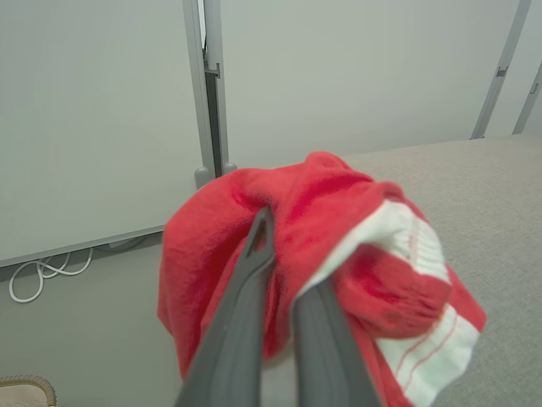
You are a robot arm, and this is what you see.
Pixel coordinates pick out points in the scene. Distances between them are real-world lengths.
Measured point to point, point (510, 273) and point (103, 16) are 778 mm apart.
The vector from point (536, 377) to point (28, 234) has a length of 956 mm.
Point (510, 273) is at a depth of 259 mm.
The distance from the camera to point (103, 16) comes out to 544 mm.
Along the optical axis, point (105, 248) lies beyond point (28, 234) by 164 mm.
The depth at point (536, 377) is 185 mm.
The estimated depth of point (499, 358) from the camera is 197 mm.
